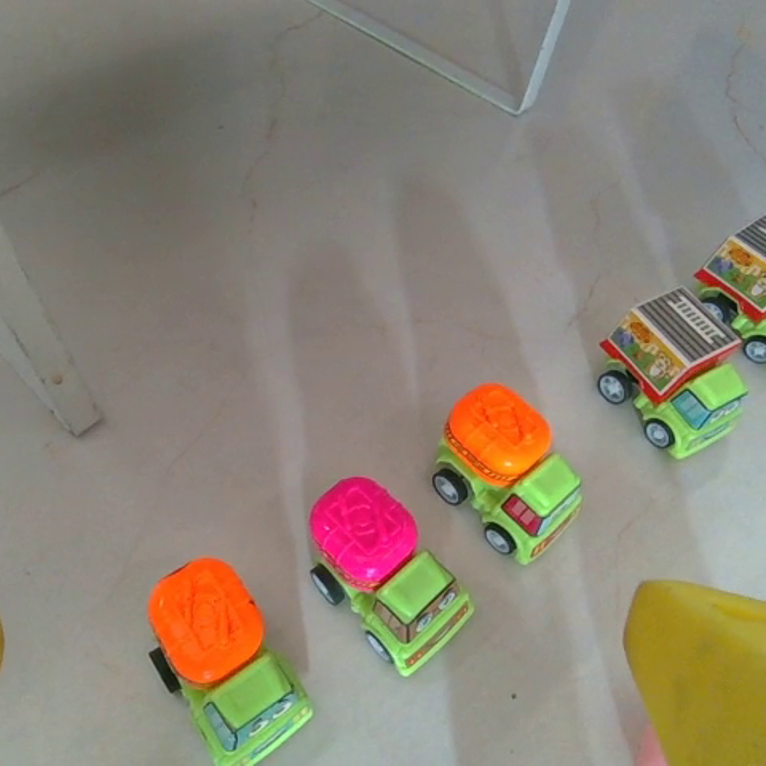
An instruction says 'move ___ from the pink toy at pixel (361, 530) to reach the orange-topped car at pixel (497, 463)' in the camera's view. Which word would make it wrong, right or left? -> left
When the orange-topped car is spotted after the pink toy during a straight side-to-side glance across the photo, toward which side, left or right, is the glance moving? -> right
